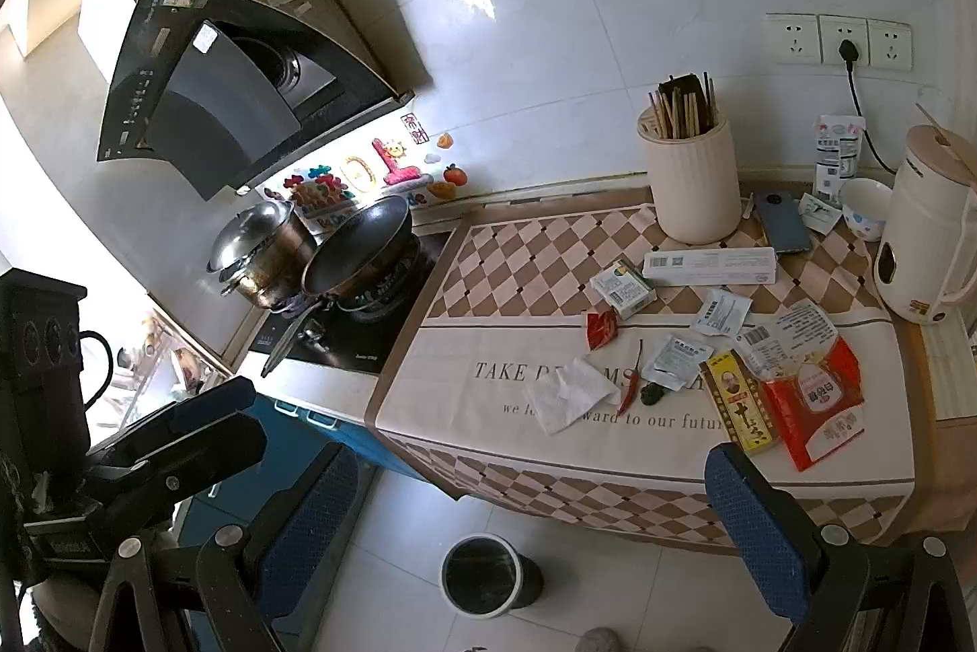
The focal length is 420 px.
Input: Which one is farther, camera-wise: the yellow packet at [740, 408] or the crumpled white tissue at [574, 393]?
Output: crumpled white tissue
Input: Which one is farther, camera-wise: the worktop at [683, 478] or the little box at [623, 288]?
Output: little box
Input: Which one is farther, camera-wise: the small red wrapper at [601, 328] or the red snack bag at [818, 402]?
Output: small red wrapper
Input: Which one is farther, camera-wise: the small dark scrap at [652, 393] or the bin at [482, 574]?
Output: bin
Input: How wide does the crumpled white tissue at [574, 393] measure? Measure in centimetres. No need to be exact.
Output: 12
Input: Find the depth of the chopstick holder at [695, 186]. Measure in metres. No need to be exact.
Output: 0.60
